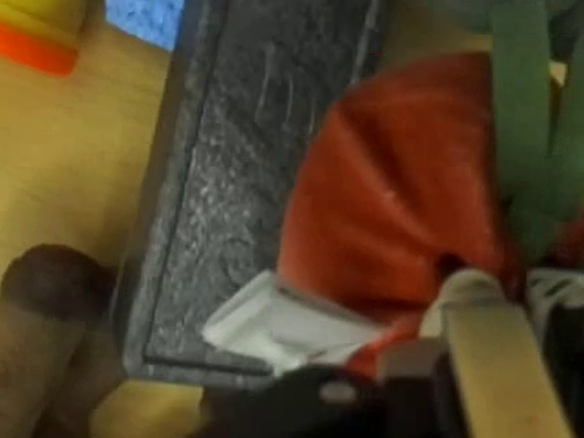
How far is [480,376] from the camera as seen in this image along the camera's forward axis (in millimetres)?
117

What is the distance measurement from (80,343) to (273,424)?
0.643 ft

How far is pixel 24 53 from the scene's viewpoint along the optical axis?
28.7 cm

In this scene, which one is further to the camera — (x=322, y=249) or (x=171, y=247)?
(x=171, y=247)

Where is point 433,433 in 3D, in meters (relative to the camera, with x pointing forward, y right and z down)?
(0.119, 0.017, 0.025)

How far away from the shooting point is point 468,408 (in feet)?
0.36

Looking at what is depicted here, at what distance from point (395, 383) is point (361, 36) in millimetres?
152

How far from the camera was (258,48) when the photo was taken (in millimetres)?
266

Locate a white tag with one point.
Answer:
(288, 327)

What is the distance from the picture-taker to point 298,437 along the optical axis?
0.358 feet

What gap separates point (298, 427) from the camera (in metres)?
0.11

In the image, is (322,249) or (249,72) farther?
(249,72)

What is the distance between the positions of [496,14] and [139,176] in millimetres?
189

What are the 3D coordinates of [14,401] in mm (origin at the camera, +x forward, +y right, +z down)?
(287, -77, 51)

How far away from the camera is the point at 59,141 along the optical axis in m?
0.34

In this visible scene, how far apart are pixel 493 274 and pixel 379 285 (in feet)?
0.06

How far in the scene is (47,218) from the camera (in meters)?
0.35
